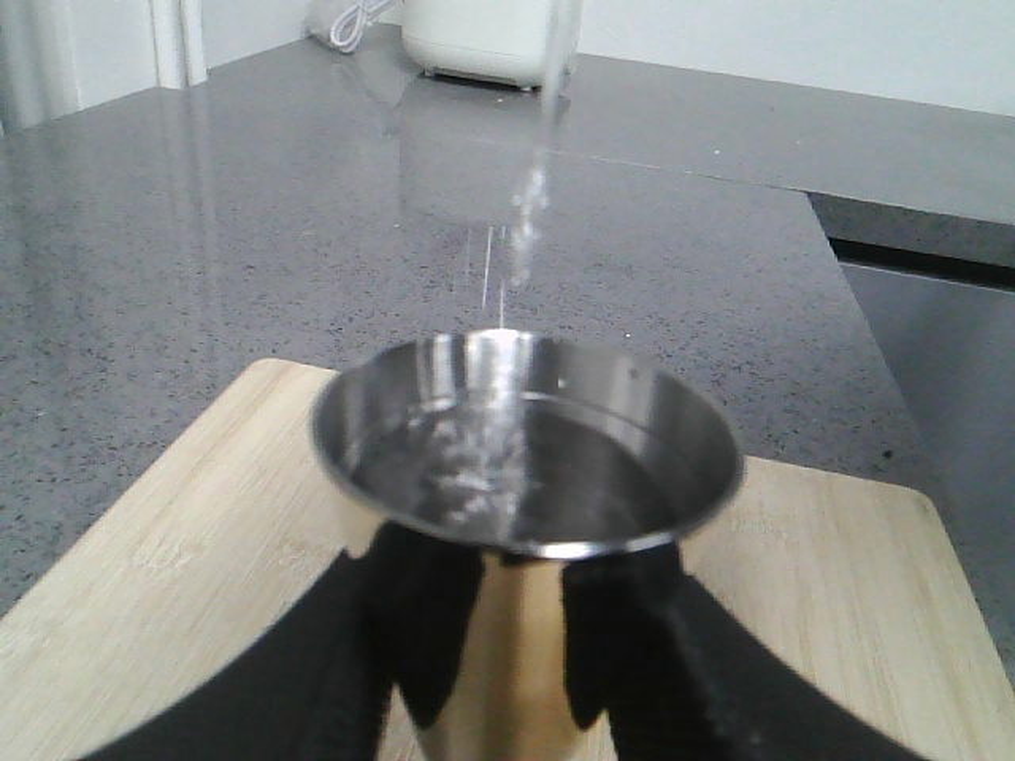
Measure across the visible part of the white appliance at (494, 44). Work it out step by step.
Real span ~ 20.7 cm
Edge pixels: (405, 44), (576, 44)
Apparent span = 576 - 405 = 171 px
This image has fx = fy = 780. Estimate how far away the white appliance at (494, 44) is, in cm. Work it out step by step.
Depth = focal length * real span / apparent span = 780 * 20.7 / 171 = 94.4 cm
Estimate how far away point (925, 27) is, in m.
1.15
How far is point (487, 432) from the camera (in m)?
0.11
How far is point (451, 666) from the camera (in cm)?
8.0
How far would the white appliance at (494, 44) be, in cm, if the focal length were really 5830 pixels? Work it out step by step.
Depth = focal length * real span / apparent span = 5830 * 20.7 / 171 = 705.7 cm
